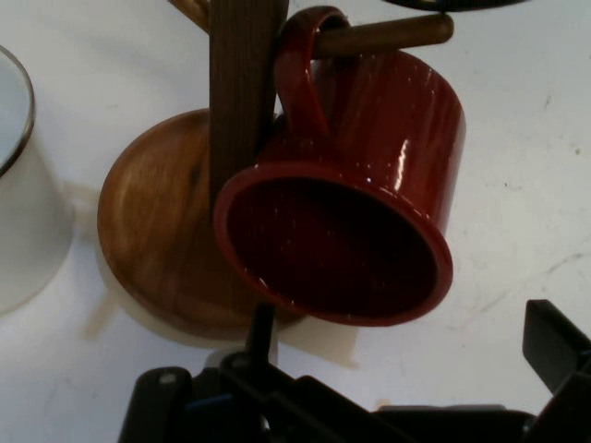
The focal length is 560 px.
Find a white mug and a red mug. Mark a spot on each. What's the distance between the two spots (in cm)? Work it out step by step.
White mug: at (35, 216), depth ≈ 26.1 cm
Red mug: at (331, 225), depth ≈ 27.2 cm
Difference in the image plane ≈ 13.8 cm
Depth difference = 27.2 - 26.1 = 1.1 cm
Straight-line distance = √(difference in the image plane² + depth difference²) = √(13.8² + 1.1²) = 13.8 cm
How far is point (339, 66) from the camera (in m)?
0.23
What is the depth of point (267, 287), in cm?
25.3
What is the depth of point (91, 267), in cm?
30.8
